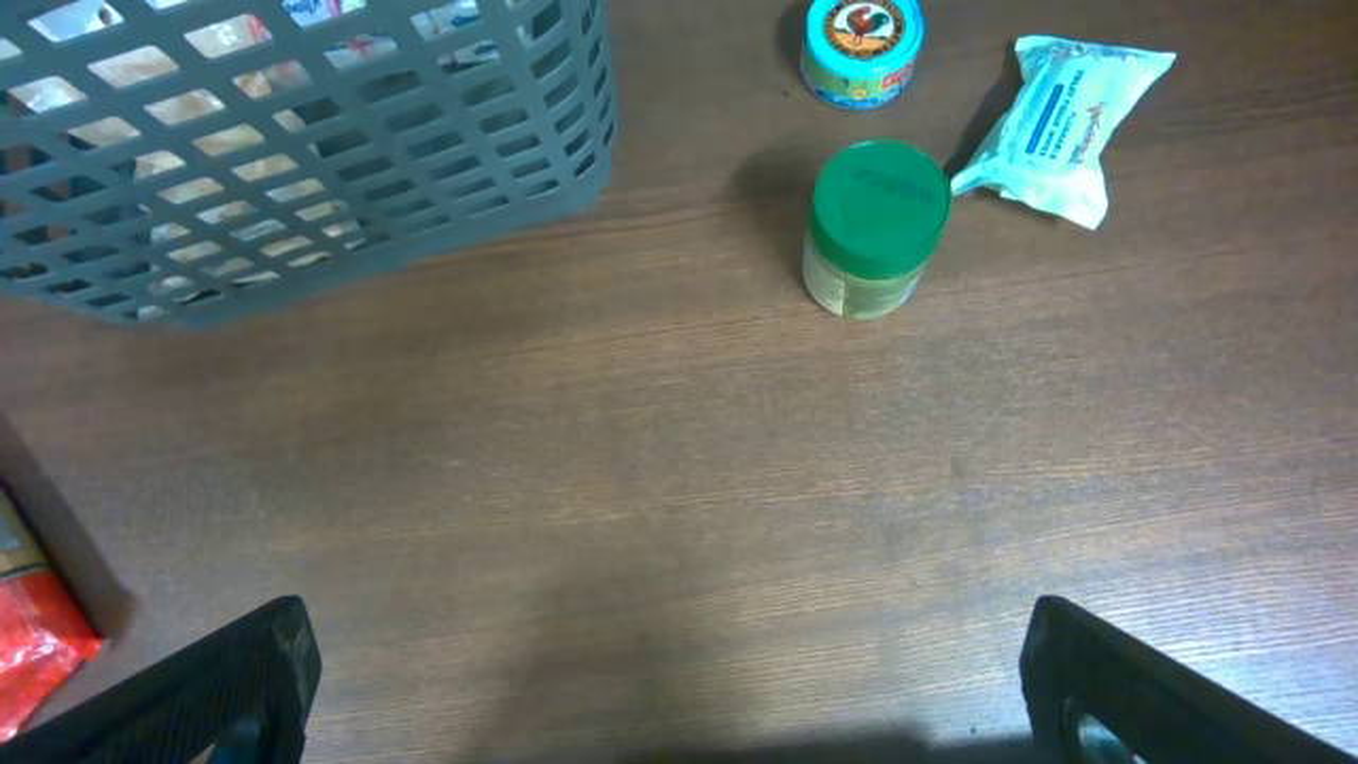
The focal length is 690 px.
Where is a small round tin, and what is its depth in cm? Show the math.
Pixel: (864, 32)
Edge pixels: (803, 55), (915, 55)
Apparent size = 915 - 803 = 112 px
True size: about 6.8 cm
Depth = focal length * true size / apparent size = 690 * 6.8 / 112 = 41.9 cm
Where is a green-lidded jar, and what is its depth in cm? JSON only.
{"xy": [883, 200], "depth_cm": 33.6}
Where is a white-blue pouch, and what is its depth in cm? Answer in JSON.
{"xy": [1087, 77], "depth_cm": 39.7}
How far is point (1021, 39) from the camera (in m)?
0.44
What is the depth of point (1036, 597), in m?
0.35
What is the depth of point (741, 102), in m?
0.46
